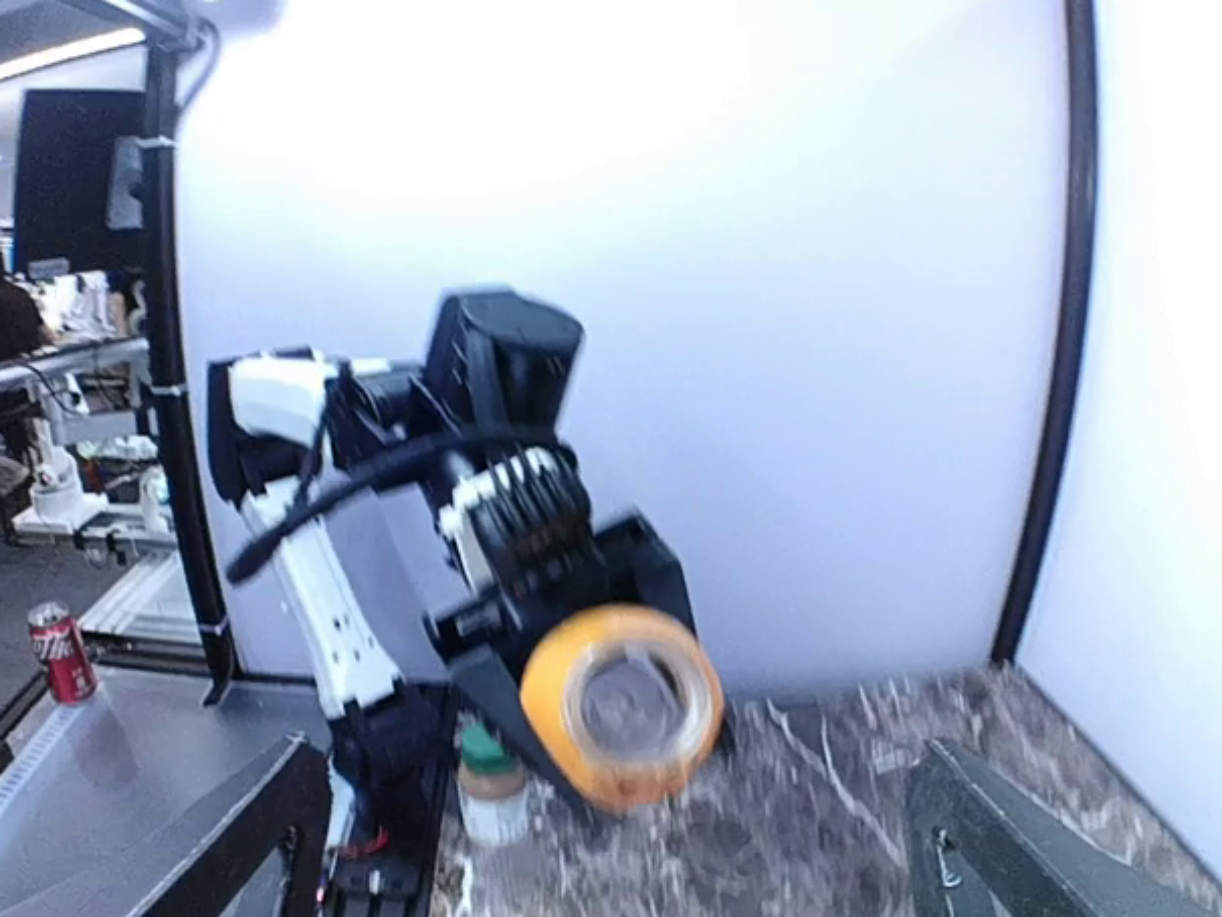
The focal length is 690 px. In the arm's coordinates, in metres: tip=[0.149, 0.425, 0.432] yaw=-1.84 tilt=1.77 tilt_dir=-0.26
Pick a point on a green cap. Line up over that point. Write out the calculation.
Green cap: pixel (489, 760)
Going straight down, the gripper lands: below the picture
Offset right in the picture ≈ -0.079 m
Offset up in the picture ≈ 0.285 m
Picture right, in the arm's axes = (cos(yaw), sin(yaw)) = (cos(-1.84), sin(-1.84)) = (-0.266, -0.964)
Picture up, in the arm's axes = (-sin(yaw), cos(yaw)) = (0.964, -0.266)
Move = offset right × picture right + offset up × picture up = -0.079 × (-0.266, -0.964) + 0.285 × (0.964, -0.266) = (0.296, 0.000) m
Goal = tip + move = (0.149, 0.425) + (0.296, 0.000) = (0.445, 0.425) m
Length of the move = √(0.296² + 0.000²) = 0.296 m
Lined up already (within 0.02 m)? 0.296 ≥ 0.02, so no
